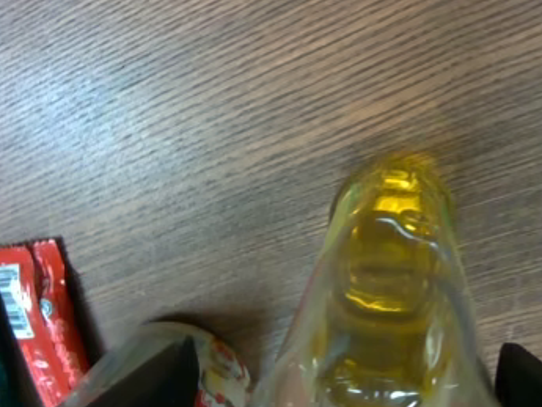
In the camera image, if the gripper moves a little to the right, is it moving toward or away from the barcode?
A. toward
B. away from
B
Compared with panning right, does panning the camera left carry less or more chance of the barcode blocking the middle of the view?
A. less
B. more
B
